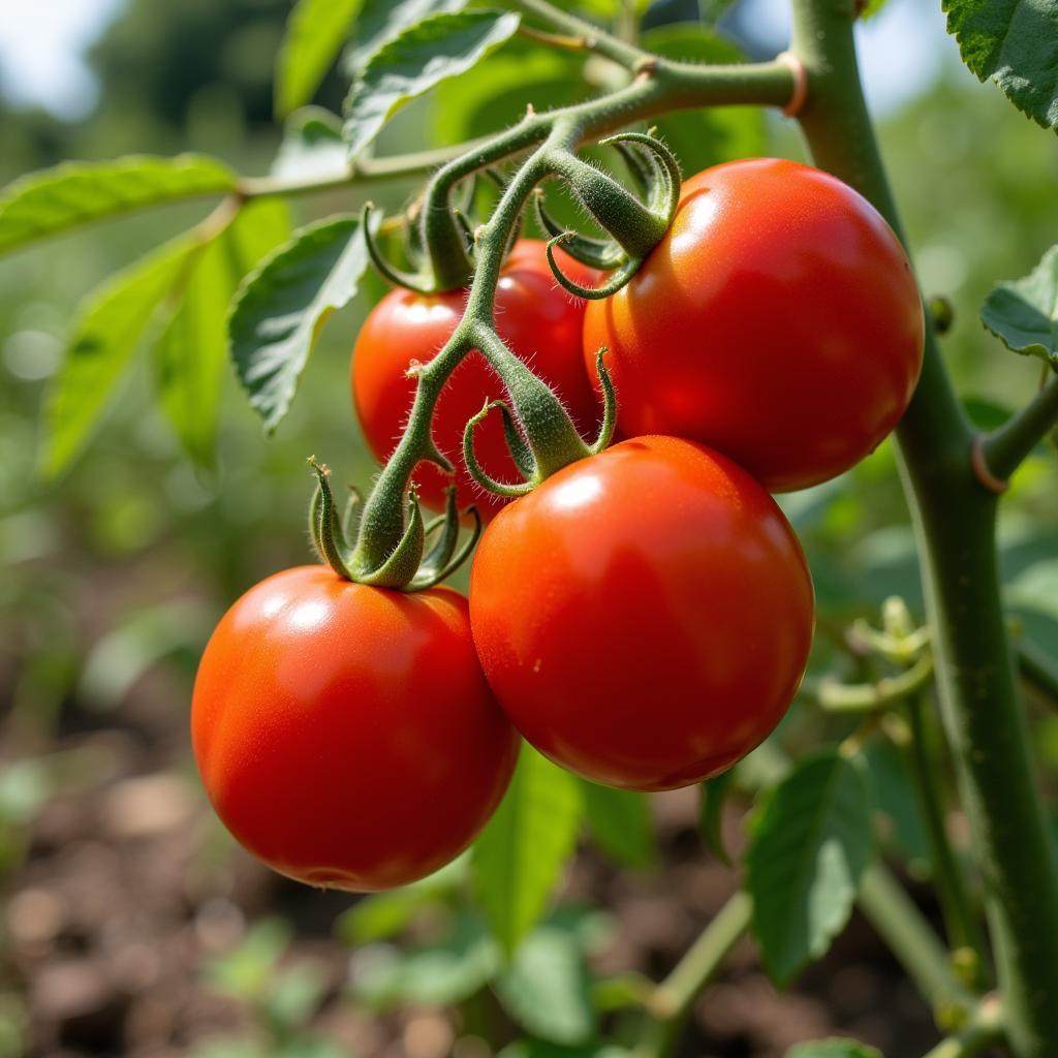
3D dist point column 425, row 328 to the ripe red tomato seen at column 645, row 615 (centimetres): 9.1
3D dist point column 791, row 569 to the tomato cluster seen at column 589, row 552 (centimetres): 3.8
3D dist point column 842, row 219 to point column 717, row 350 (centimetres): 3.5
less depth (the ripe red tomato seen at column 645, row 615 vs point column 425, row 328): ripe red tomato seen at column 645, row 615
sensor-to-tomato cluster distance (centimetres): 31.2
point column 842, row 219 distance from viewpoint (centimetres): 32.5
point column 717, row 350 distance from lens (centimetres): 32.1
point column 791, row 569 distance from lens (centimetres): 31.7
